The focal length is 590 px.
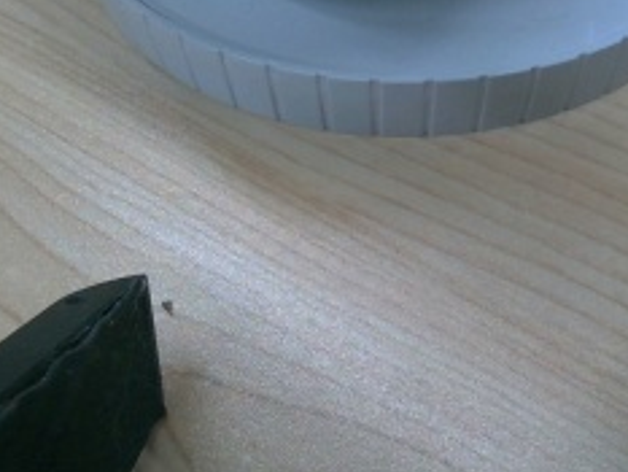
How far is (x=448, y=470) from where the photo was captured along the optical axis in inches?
3.44

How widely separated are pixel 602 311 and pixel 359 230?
0.150ft

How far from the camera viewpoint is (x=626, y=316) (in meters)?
0.095

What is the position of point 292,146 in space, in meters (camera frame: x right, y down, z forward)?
(-0.004, -0.018, 0.121)

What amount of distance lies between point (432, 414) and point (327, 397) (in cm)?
1.7

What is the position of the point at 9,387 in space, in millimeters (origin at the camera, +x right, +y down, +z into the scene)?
(-28, 14, 58)

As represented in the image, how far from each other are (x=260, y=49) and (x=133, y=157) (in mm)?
34

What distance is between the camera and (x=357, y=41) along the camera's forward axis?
116 millimetres

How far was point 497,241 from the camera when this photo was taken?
105 mm

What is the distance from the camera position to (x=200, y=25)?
122 millimetres

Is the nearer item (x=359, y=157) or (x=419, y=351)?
(x=419, y=351)

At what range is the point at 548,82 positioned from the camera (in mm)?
110

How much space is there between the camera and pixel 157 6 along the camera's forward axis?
0.127 meters

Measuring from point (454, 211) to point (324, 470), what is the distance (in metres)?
0.052

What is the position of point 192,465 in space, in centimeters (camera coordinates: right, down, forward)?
(-1.9, 3.6, 9.3)

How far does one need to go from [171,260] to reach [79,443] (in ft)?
0.160

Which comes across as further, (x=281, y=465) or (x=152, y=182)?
(x=152, y=182)

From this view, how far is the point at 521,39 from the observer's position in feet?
0.365

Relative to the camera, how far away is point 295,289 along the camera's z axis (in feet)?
0.347

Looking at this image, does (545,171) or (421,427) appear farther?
(545,171)

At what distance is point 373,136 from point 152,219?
0.152 ft
